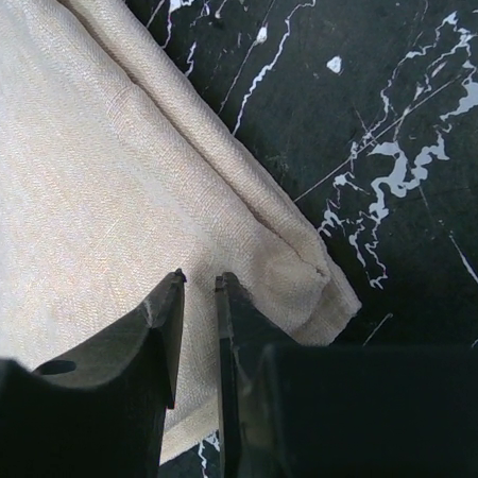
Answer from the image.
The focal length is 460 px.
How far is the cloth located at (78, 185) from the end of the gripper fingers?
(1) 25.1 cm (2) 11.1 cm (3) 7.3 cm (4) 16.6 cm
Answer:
3
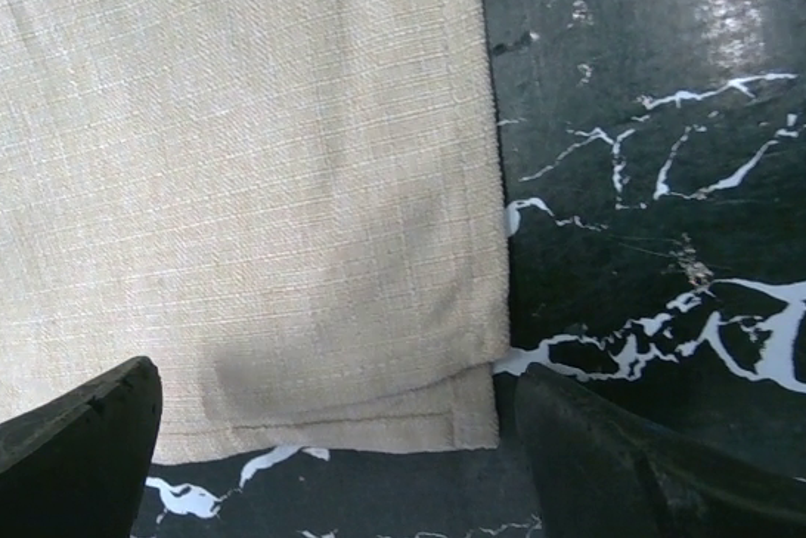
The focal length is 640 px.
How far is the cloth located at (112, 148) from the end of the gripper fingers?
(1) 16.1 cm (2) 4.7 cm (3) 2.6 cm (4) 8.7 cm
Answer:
4
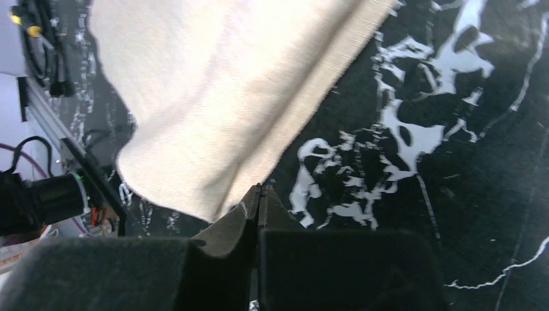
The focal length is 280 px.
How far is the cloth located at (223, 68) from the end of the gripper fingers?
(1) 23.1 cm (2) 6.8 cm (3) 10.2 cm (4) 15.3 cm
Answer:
2
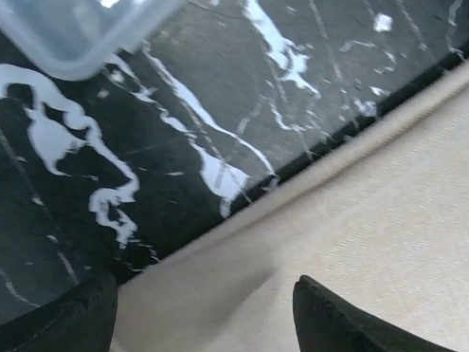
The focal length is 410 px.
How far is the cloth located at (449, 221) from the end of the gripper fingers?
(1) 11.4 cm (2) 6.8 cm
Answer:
1
